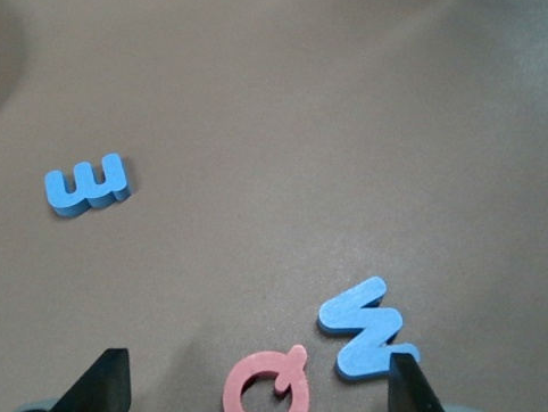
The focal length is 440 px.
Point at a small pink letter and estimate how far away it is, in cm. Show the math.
Pixel: (282, 367)
Opposite edges: (222, 400), (309, 394)
Span in pixels = sqrt((309 - 222)**2 + (400 - 394)**2) = 87 px
Actual span ~ 3.1 cm
Depth = focal length * actual span / span in pixels = 440 * 3.1 / 87 = 15.7 cm
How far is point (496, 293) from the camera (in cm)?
19.0
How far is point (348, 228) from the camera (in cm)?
20.6
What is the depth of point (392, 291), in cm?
18.9
